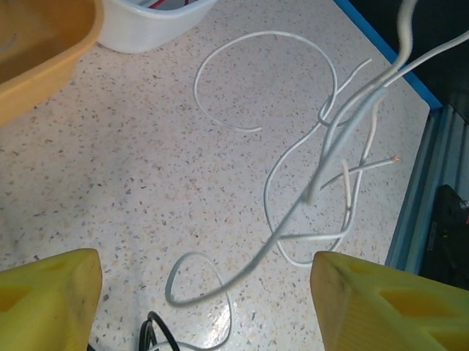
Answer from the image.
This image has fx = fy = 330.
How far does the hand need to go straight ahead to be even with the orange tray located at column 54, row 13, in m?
0.195m
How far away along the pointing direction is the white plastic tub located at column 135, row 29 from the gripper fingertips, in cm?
19.4cm
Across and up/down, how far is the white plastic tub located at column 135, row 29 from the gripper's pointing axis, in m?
0.054m to the left / 0.040m up
